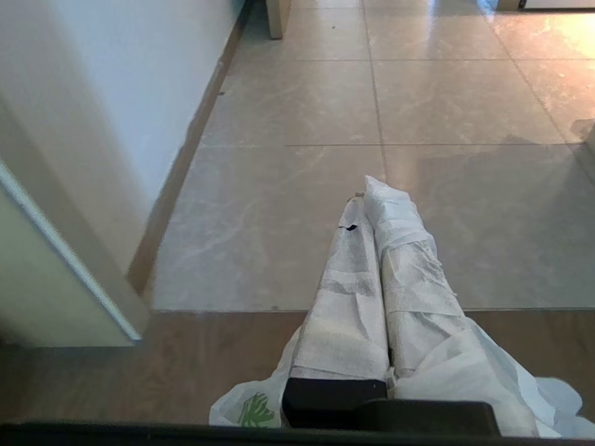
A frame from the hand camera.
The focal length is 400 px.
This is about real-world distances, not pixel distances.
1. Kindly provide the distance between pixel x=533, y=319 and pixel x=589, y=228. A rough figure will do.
Approximately 36 centimeters.
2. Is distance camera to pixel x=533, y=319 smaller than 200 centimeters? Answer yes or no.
Yes.
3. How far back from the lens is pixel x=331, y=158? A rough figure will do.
Approximately 126 centimeters.
